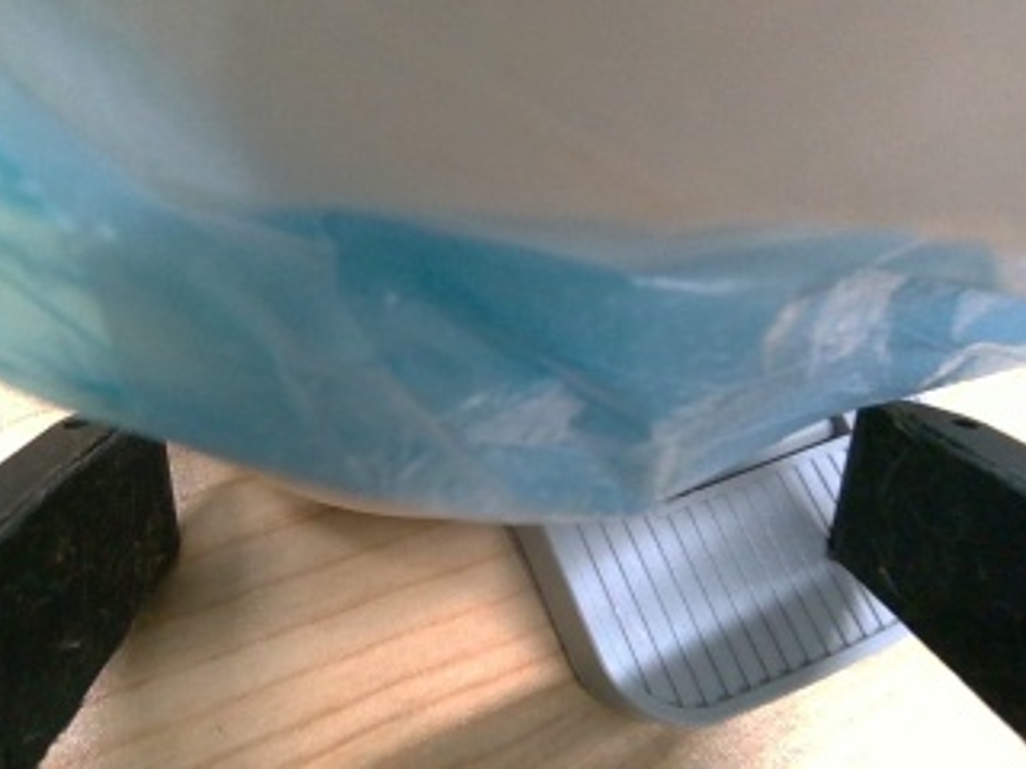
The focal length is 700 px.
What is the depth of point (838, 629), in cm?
9.2
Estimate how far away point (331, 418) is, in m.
0.085
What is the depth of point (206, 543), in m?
0.094
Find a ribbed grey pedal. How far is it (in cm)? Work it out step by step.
Position in the image: (710, 616)
Endpoints: (563, 641), (830, 561)
Span in pixels = √((830 - 563)² + (641 - 561)²) = 279 px
Real span ≈ 3.6 cm
Distance = focal length · real span / span in pixels = 700 · 3.6 / 279 = 9.0 cm
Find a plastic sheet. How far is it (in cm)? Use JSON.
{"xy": [232, 315], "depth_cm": 8.3}
